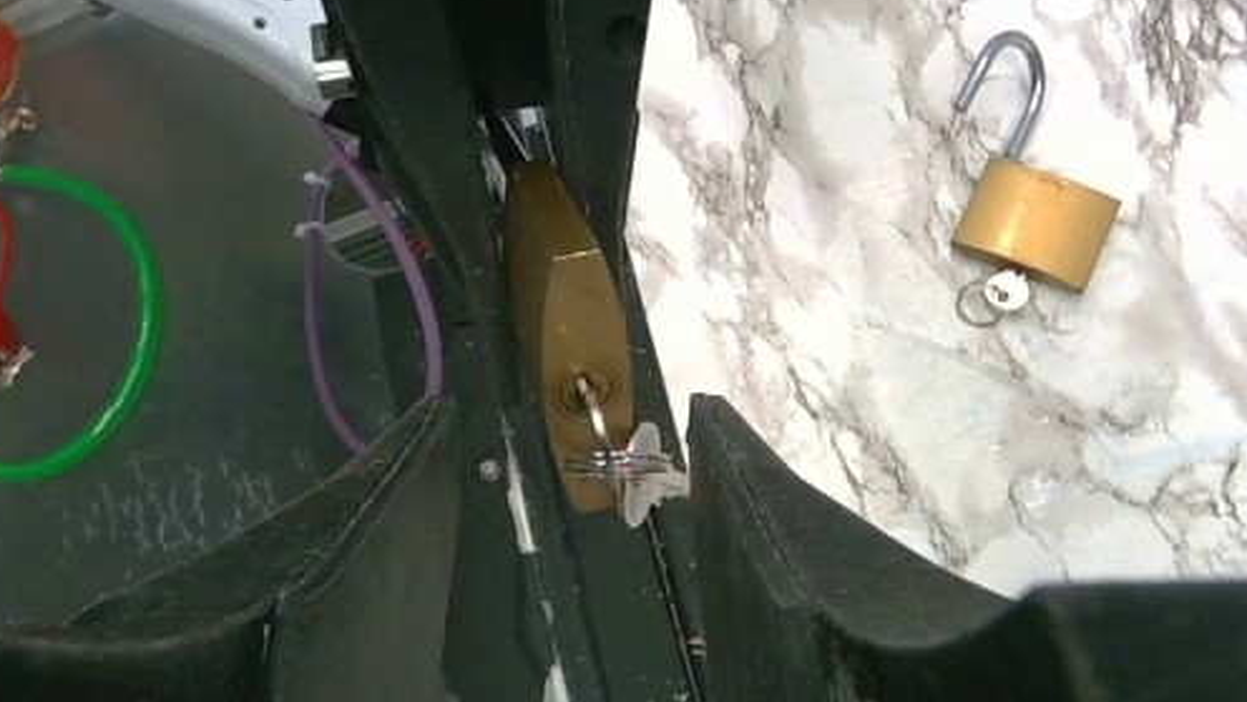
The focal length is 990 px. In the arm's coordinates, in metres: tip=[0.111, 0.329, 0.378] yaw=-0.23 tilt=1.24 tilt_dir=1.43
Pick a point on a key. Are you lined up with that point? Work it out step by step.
Key: pixel (624, 466)
Where the gripper would land, going straight down: (625, 456)
Error right in the picture ≈ 0.000 m
Error up in the picture ≈ -0.002 m
Picture right, in the arm's axes = (cos(yaw), sin(yaw)) = (cos(-0.23), sin(-0.23)) = (0.974, -0.228)
Picture up, in the arm's axes = (-sin(yaw), cos(yaw)) = (0.228, 0.974)
Move = error right × picture right + error up × picture up = 0.000 × (0.974, -0.228) + (-0.002) × (0.228, 0.974) = (0.000, -0.002) m
New position = tip + move = (0.111, 0.329) + (0.000, -0.002) = (0.111, 0.327) m
Distance to move = √(0.000² + (-0.002)²) = 0.002 m
Lined up (within 0.02 m)? 0.002 < 0.02, so yes
